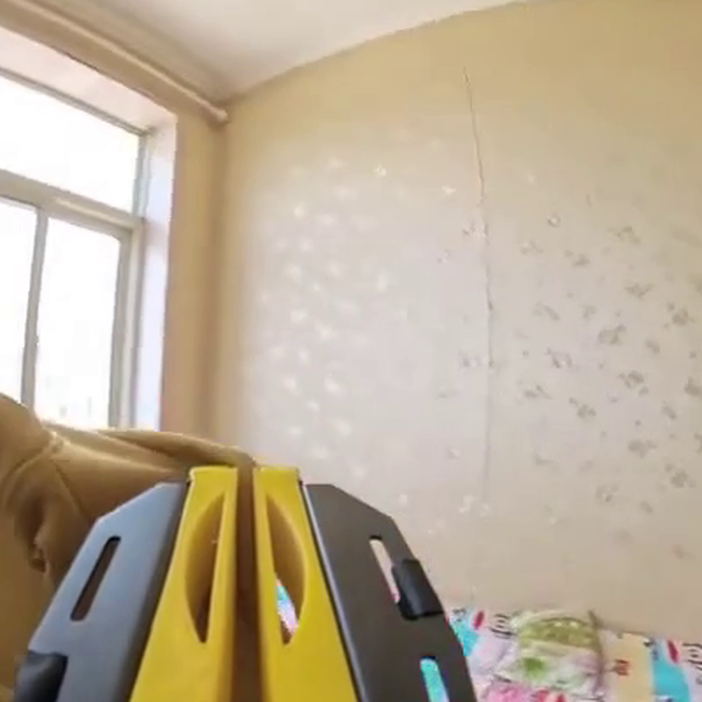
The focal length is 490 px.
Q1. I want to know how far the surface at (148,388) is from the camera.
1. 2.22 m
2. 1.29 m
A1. 1.

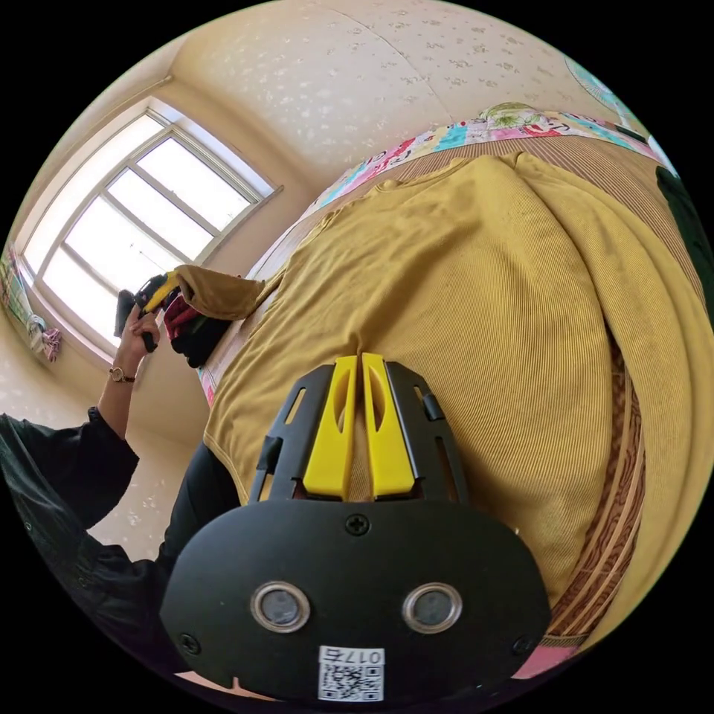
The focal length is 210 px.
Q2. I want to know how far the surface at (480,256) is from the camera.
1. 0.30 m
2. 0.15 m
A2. 2.

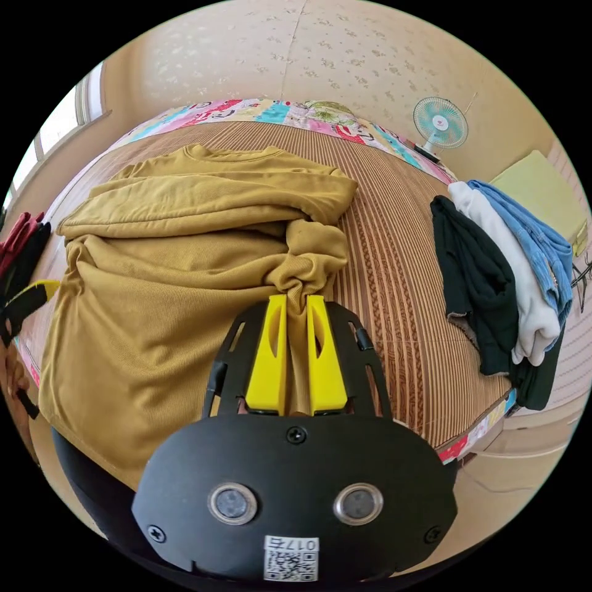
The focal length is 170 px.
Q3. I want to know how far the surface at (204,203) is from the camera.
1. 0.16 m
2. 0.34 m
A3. 1.

